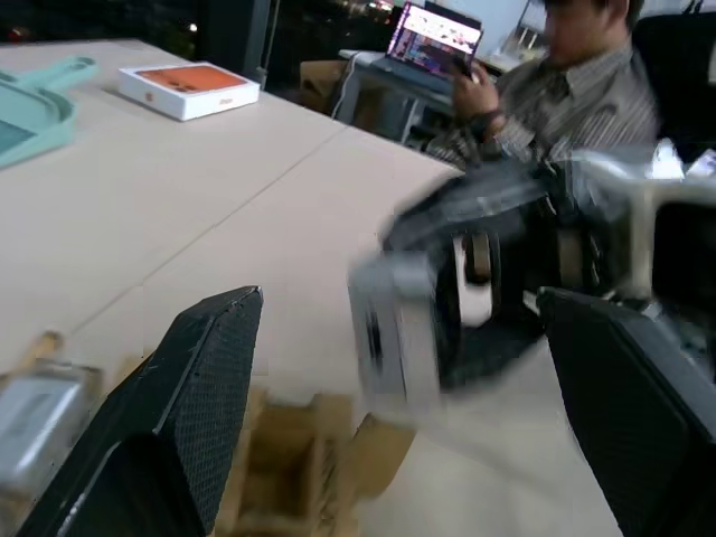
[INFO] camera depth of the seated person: 953 mm
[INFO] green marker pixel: Not visible
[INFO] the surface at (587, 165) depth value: 143 mm
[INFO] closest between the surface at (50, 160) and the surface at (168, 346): The surface at (168, 346)
